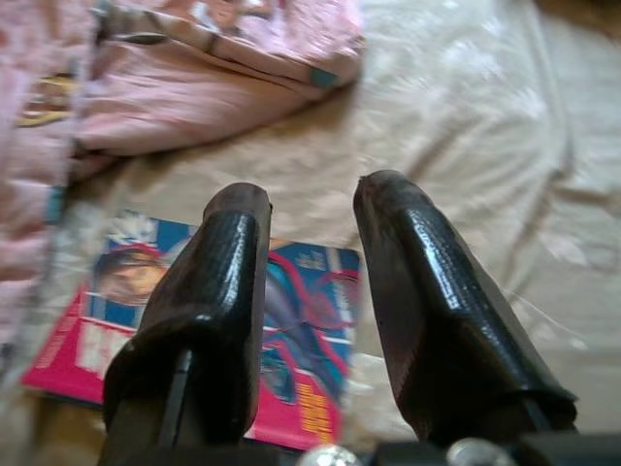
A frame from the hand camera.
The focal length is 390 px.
measured depth of the spot at pixel (331,107) (millimeters) = 447
measured depth of the spot at pixel (424,226) (millimeters) = 70
measured depth of the spot at pixel (304,169) (millimeters) = 392
measured depth of the spot at pixel (599,349) (millimeters) = 288
measured depth of the spot at pixel (592,310) (millimeters) = 306
measured depth of the spot at pixel (188,68) (millimeters) = 417
est. distance the spot at pixel (188,68) to the spot at pixel (331,107) (millimeters) = 161
the spot at pixel (175,44) depth value (millimeters) = 420
